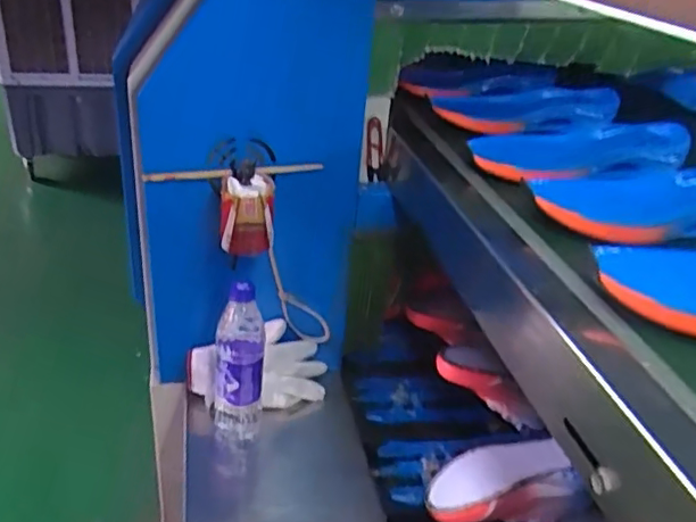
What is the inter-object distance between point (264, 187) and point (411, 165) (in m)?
0.195

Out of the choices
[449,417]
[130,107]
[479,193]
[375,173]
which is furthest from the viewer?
[449,417]

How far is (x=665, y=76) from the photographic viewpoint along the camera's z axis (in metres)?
0.977

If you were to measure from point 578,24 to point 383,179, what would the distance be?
0.988 ft

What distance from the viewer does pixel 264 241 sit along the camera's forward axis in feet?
2.552

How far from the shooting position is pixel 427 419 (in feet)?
3.222

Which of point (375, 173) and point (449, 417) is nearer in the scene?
point (375, 173)

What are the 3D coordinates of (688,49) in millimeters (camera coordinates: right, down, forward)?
(447, -282, 897)

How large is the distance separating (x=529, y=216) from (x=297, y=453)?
0.518 m

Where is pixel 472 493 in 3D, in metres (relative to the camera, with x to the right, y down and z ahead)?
(0.148, 0.280, 0.825)

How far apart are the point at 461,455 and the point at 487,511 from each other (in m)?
0.089

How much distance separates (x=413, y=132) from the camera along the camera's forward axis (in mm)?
852

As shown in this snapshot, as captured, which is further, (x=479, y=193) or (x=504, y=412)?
(x=504, y=412)

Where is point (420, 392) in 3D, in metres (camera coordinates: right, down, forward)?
(0.105, 0.196, 0.996)

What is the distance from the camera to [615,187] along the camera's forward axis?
0.666m

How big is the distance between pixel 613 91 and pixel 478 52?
0.593 feet

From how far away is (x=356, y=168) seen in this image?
88.8 cm

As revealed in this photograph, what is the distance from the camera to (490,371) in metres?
0.905

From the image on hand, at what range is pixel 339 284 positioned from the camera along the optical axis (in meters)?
0.974

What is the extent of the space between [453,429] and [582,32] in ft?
1.849

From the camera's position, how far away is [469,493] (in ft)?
2.709

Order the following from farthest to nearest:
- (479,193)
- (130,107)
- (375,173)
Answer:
(375,173) → (130,107) → (479,193)

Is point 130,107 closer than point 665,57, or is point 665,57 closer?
point 130,107
